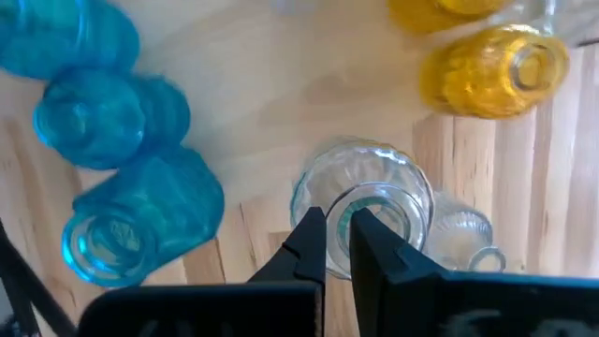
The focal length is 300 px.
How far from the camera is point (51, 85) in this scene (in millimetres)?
178

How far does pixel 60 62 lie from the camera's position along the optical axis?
178 millimetres

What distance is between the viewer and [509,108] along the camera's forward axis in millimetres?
183

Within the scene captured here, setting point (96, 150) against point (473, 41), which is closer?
point (96, 150)

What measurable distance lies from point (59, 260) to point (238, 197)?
238 millimetres

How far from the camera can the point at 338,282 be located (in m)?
0.361

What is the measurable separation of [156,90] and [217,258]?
0.205 meters

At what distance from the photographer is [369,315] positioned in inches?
2.68

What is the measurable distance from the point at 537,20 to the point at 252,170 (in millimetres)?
278

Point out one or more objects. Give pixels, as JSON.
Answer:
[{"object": "clear vase", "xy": [382, 171]}]

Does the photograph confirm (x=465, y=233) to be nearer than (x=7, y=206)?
Yes

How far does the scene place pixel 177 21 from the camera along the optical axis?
0.248 meters

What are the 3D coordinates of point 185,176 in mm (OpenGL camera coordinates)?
(-81, -5, -205)

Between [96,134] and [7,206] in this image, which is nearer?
[96,134]

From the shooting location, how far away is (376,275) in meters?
0.063

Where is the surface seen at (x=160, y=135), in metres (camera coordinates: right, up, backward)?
(-0.102, 0.023, -0.212)

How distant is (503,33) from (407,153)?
0.523ft

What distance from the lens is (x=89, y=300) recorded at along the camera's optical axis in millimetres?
355
